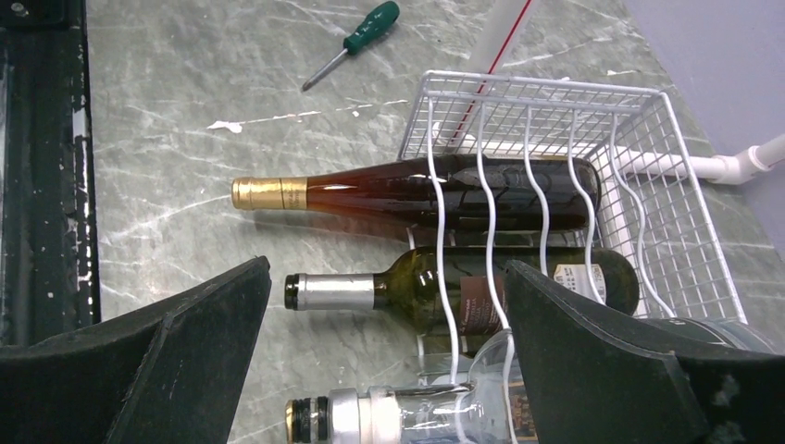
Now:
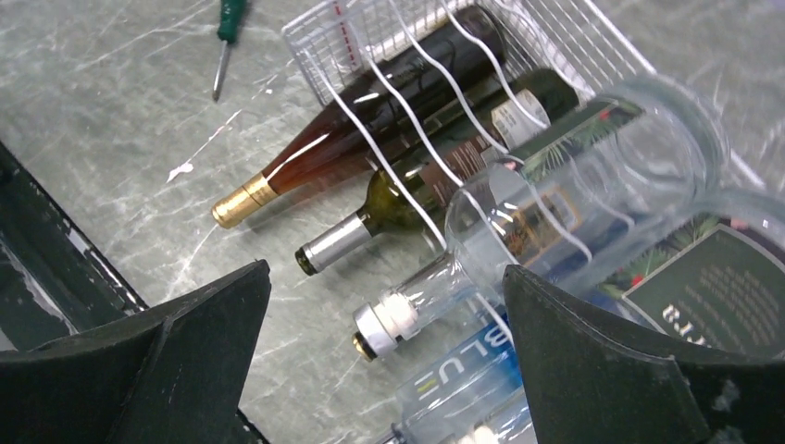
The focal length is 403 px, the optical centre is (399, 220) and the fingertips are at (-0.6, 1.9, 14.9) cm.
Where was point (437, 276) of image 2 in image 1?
[445, 406]
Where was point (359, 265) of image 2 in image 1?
[335, 327]
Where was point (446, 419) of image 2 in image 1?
out of view
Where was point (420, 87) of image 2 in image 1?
[496, 200]
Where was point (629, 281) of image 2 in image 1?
out of view
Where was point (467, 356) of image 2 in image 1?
out of view
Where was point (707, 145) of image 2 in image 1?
out of view
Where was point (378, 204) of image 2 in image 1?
[399, 281]
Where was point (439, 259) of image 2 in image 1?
[459, 387]
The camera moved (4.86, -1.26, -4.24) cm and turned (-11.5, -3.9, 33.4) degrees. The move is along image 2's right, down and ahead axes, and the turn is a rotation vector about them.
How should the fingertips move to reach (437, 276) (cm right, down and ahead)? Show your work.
Same point in image 1: (445, 406)
Lens distortion: small
Corrected for the turn = (445, 406) rotated by (11.5, 3.9, -33.4) degrees = (537, 262)
Shift in x = 537 - 437 = 100 px
Pixels from centre = 537 - 399 = 138 px
Depth = (focal length * move right - pixels from centre * move ahead) / shift = (403 * 4.86 - 138 * (-4.24)) / 100 = (1958.58 - (-585.12)) / 100 = 2543.7 / 100 = 25.4 cm
Right of the camera = (x - centre x) * depth / focal length = (437 - 399) * 25.4 / 403 = 2.4 cm
Down from the camera = (y - centre y) * depth / focal length = (276 - 220) * 25.4 / 403 = 3.5 cm
Offset = (right, down, depth) - fingertips = (2.4, 3.5, 25.4) - (-0.6, 1.9, 14.9) = (3.0, 1.6, 10.5) cm
Between the fingers? no
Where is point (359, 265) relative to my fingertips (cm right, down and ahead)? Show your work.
Same point in image 1: (335, 327)
Lens distortion: small
Corrected for the turn = (335, 327) rotated by (11.5, 3.9, -33.4) degrees = (407, 257)
Shift in x = 407 - 359 = 48 px
Pixels from centre = 407 - 399 = 8 px
Depth = (focal length * move right - pixels from centre * move ahead) / shift = (403 * 4.86 - 8 * (-4.24)) / 48 = (1958.58 - (-33.92)) / 48 = 1992.5 / 48 = 41.5 cm
Right of the camera = (x - centre x) * depth / focal length = (359 - 399) * 41.5 / 403 = -4.1 cm
Down from the camera = (y - centre y) * depth / focal length = (265 - 220) * 41.5 / 403 = 4.6 cm
Offset = (right, down, depth) - fingertips = (-4.1, 4.6, 41.5) - (-0.6, 1.9, 14.9) = (-3.5, 2.7, 26.6) cm
Between the fingers? no
